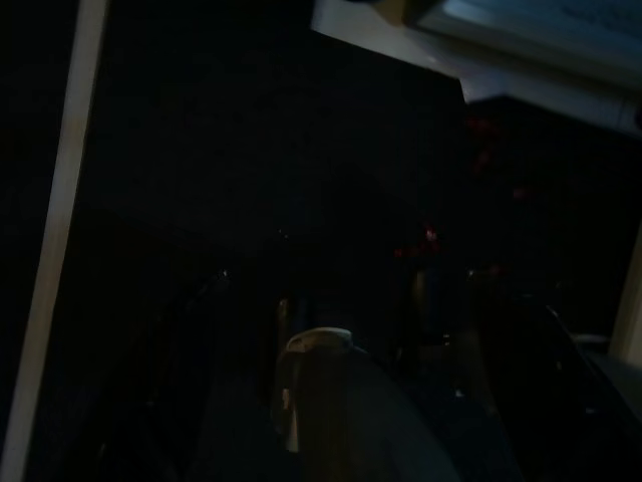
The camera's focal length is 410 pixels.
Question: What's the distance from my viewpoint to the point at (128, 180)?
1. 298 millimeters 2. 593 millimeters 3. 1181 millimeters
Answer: 2

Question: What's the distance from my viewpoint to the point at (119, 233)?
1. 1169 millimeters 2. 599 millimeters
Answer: 2

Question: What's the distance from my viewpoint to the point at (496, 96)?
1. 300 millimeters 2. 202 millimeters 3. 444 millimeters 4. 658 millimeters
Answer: 4

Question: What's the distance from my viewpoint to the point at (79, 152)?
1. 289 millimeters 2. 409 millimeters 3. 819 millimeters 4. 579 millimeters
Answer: 4

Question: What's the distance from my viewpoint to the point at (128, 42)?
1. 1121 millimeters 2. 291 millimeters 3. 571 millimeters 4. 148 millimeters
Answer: 3

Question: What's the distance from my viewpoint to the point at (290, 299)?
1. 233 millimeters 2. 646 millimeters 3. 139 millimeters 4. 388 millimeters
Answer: 2

